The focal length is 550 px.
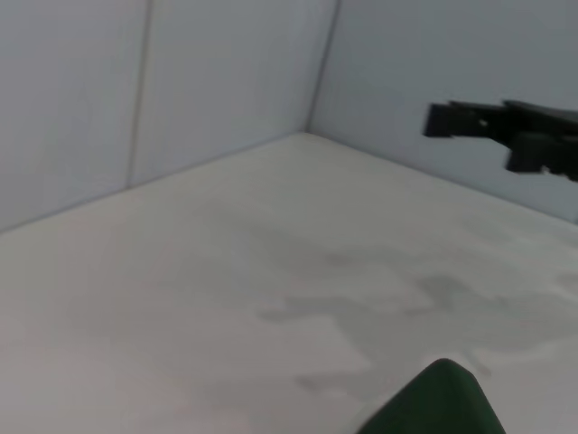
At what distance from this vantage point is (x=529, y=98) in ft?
2.50

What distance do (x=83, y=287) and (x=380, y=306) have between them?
227 millimetres

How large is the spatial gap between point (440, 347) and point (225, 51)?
35.8cm

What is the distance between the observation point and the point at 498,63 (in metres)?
0.77

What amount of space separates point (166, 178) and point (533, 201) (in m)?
0.54

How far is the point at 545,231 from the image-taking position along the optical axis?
2.304 feet

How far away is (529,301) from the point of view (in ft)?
1.74

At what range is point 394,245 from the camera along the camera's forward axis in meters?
0.56

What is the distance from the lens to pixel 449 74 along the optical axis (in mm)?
801

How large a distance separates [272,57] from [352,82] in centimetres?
22.3

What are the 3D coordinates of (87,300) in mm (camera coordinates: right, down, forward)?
(-128, 53, 361)

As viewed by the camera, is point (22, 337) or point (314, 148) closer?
point (22, 337)

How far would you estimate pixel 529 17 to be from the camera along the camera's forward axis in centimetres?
73.8

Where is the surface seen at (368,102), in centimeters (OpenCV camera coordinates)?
(13.4, -18.3, 86.2)

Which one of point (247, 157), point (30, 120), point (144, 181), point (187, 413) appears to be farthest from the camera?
point (247, 157)

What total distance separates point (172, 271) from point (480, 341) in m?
0.25

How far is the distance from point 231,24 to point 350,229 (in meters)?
0.24

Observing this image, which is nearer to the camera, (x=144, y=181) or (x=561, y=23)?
(x=144, y=181)

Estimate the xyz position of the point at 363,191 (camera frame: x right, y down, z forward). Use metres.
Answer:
(0.101, -0.036, 0.693)

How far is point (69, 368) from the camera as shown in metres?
0.30

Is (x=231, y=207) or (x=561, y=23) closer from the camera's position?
(x=231, y=207)

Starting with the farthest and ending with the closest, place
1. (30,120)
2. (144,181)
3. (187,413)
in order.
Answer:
(144,181) → (30,120) → (187,413)

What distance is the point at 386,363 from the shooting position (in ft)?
1.25
